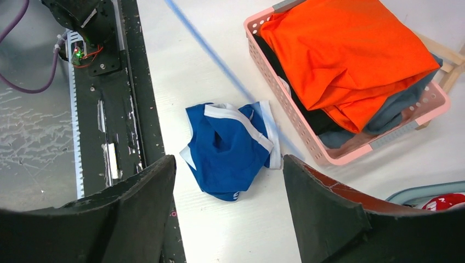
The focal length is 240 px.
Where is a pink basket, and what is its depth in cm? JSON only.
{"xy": [433, 105], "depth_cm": 36.7}
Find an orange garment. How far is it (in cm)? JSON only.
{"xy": [354, 57], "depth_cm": 36.0}
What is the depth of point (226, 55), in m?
0.499
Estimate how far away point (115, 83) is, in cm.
49.6
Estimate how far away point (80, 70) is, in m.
0.507
